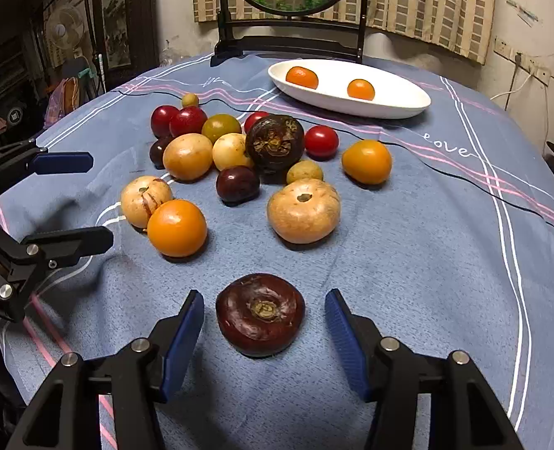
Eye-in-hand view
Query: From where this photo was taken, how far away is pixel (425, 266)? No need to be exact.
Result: about 147 millimeters
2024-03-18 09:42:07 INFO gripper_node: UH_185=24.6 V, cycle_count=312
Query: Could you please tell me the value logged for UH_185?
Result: 24.6 V
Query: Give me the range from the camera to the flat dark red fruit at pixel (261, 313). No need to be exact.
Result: about 112 millimeters
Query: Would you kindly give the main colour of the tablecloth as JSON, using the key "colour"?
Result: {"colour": "blue-grey"}
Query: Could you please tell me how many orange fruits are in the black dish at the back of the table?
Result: The dish is white; it holds two.
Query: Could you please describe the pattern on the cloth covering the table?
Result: Thin white and pink stripes
